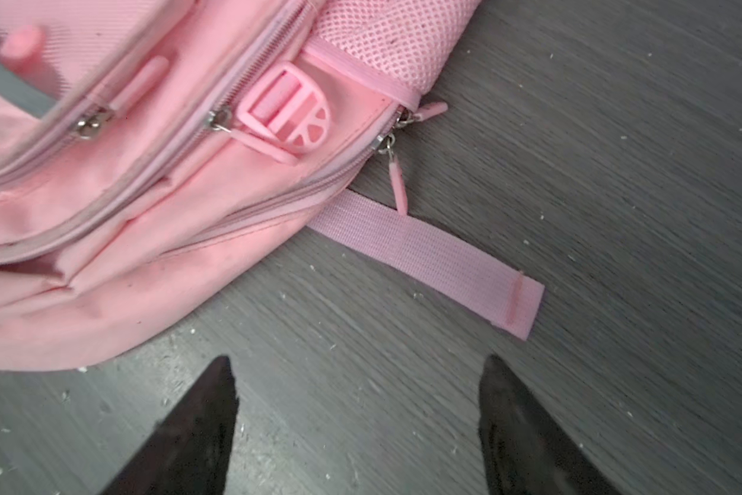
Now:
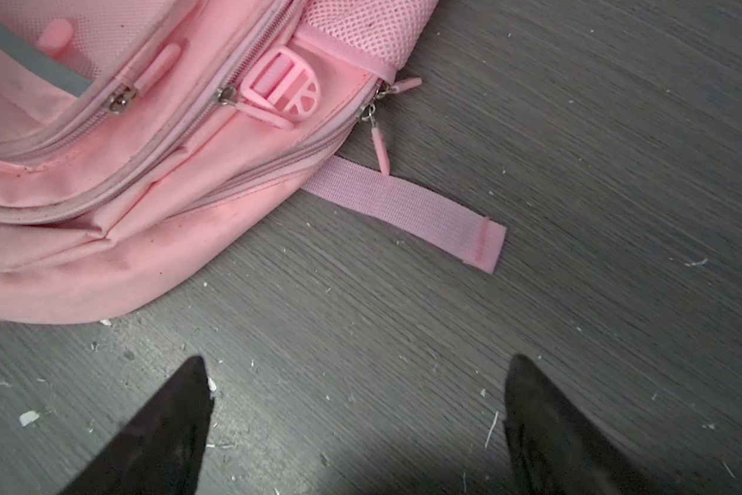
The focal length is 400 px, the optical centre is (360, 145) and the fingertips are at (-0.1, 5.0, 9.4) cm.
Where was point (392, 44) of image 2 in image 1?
[418, 65]
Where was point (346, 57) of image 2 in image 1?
[363, 79]
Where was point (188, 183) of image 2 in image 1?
[170, 224]
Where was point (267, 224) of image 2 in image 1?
[266, 264]
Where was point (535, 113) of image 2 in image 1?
[581, 150]
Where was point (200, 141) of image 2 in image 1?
[187, 172]
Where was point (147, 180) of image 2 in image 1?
[122, 217]
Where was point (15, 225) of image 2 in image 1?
out of view
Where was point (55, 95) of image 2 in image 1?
[12, 116]
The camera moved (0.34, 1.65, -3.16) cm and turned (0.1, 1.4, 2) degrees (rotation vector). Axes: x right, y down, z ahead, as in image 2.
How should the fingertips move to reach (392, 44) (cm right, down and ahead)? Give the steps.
Match in image 1: (418, 65)
Lens distortion: small, but non-square pixels can throw off triangulation
Estimated depth ≈ 21.1 cm
Right of the camera ≈ 1.7 cm
Down from the camera ≈ -5.0 cm
From the fingertips = (right, down, depth) - fingertips = (1.7, -5.0, 21.1) - (-0.1, 5.0, 9.4) = (1.8, -10.0, 11.7) cm
Would closing now pinch that exact spot? no
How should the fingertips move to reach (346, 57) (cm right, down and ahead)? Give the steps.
Match in image 1: (363, 79)
Lens distortion: small, but non-square pixels can throw off triangulation
Estimated depth ≈ 21.1 cm
Right of the camera ≈ -0.7 cm
Down from the camera ≈ -4.3 cm
From the fingertips = (right, down, depth) - fingertips = (-0.7, -4.3, 21.1) - (-0.1, 5.0, 9.4) = (-0.6, -9.3, 11.7) cm
Would closing now pinch that exact spot? no
